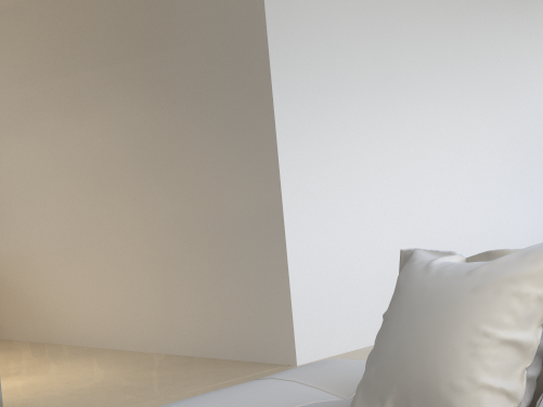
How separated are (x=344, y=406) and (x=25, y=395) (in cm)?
358

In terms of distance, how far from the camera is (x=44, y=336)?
805 centimetres

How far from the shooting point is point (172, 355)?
687 cm

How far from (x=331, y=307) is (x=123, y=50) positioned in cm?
245

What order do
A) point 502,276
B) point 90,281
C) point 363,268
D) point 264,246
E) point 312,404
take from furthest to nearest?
point 90,281 → point 363,268 → point 264,246 → point 312,404 → point 502,276

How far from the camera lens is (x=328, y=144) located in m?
6.45

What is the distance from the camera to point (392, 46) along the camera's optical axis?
277 inches

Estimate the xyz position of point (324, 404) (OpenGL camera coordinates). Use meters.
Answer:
(0.15, -0.57, -2.76)

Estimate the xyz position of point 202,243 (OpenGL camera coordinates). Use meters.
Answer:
(-0.48, -0.27, -6.62)

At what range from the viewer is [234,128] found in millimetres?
6328

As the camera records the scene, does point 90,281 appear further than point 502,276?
Yes

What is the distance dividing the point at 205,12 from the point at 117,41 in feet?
3.17

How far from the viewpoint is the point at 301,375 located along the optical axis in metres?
3.20

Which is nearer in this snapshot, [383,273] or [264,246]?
[264,246]

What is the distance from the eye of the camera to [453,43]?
25.0 feet

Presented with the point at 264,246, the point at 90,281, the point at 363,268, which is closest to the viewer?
the point at 264,246

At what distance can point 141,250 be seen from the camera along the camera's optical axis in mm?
7074

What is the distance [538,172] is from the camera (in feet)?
27.7

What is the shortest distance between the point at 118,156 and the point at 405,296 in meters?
5.12

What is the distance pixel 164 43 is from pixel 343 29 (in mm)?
1244

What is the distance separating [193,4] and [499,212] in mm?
3102

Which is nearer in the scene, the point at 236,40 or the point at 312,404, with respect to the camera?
the point at 312,404

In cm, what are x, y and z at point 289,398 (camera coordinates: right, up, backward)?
(5, -59, -291)
